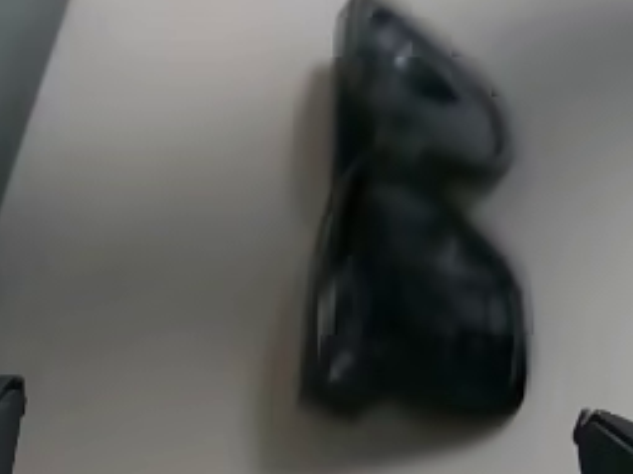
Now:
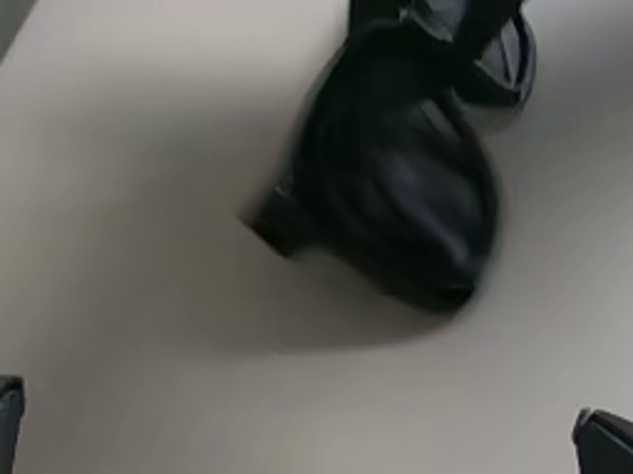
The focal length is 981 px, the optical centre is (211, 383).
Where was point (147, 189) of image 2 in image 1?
[174, 299]
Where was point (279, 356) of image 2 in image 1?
[325, 473]
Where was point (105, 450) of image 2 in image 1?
out of view
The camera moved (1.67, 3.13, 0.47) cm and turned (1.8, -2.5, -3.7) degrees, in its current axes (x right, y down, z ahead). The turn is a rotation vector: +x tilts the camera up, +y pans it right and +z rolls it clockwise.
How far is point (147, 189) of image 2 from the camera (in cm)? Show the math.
In image 1: (174, 299)
Lens distortion: small
Without the rotation = (174, 299) rotated by (-1.8, 2.5, 3.7) degrees = (221, 329)
Parallax in y = 329 - 189 = 140 px
Pixels from centre = 329 - 383 = -54 px
Depth = (focal length * move down - pixels from centre * move ahead) / parallax = (981 * 3.13 - (-54) * 0.47) / 140 = (3070.53 - (-25.38)) / 140 = 3095.91 / 140 = 22.1 cm
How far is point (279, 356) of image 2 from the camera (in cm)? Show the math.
In image 1: (325, 473)
Lens distortion: small
Without the rotation = (325, 473) rotated by (-1.8, 2.5, 3.7) degrees = (362, 513)
Parallax in y = 513 - 356 = 157 px
Pixels from centre = 513 - 383 = 130 px
Depth = (focal length * move down - pixels from centre * move ahead) / parallax = (981 * 3.13 - 130 * 0.47) / 157 = (3070.53 - 61.1) / 157 = 3009.43 / 157 = 19.2 cm
